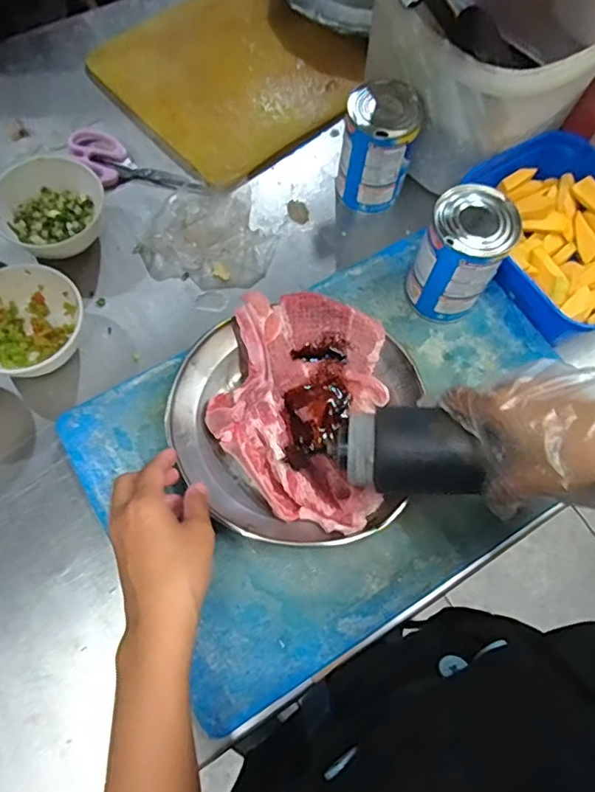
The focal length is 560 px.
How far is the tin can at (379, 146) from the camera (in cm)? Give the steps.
Edge pixels: (389, 80), (369, 213)
Actual size ~ 14.0 cm
Size in pixels = sqrt((389 - 369)**2 + (213 - 80)**2) = 134 px
Depth = focal length * actual size / size in pixels = 560 * 14.0 / 134 = 58.5 cm
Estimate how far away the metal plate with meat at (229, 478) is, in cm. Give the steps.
Edge pixels: (167, 398), (421, 396)
Actual size ~ 22.2 cm
Size in pixels = sqrt((421 - 167)**2 + (398 - 396)**2) = 254 px
Depth = focal length * actual size / size in pixels = 560 * 22.2 / 254 = 48.9 cm
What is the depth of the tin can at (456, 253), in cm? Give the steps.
Edge pixels: (501, 192), (417, 312)
Actual size ~ 13.4 cm
Size in pixels = sqrt((501 - 417)**2 + (312 - 192)**2) = 146 px
Depth = focal length * actual size / size in pixels = 560 * 13.4 / 146 = 51.4 cm
